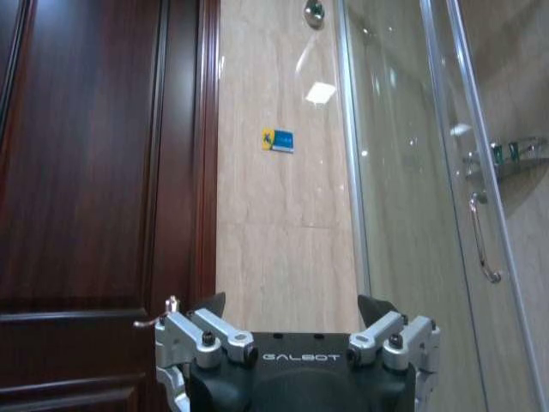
the point at x=161, y=40 depth from viewpoint	102.5cm
the point at x=1, y=281 z distance from camera	72.7cm
the point at x=529, y=223 vs the point at x=424, y=252 farther	the point at x=529, y=223
measured distance the point at x=6, y=152 to the point at x=529, y=223	192.5cm
which nearer the point at x=23, y=32 or the point at x=527, y=83	the point at x=23, y=32
the point at x=424, y=252 to the point at x=23, y=32 dist	130.0cm
camera depth of the point at x=6, y=152	79.0cm
Distance (the point at x=161, y=40, the point at x=1, y=281)	73.6cm
